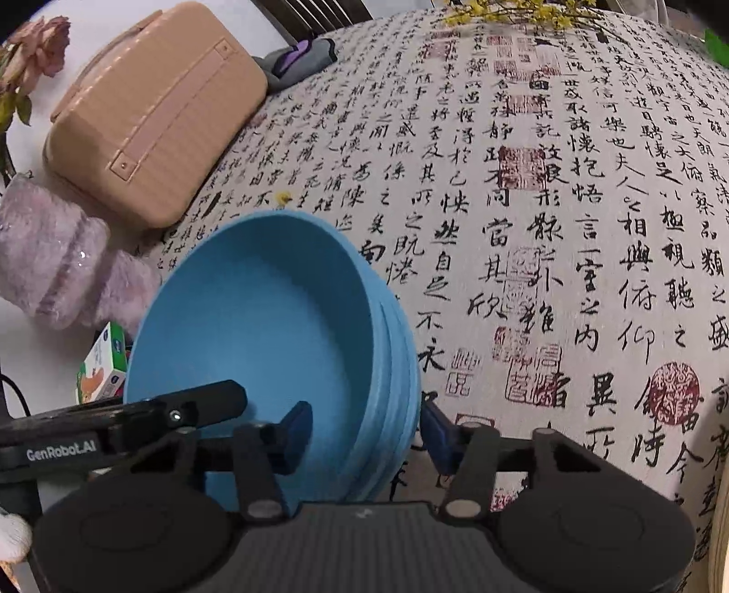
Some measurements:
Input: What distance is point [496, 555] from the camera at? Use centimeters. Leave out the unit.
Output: 4.3
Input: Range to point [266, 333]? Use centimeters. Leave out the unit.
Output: 17.2
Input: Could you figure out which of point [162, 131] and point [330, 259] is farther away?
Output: point [162, 131]
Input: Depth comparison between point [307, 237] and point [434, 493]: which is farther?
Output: point [434, 493]
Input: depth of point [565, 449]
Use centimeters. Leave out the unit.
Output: 7.5
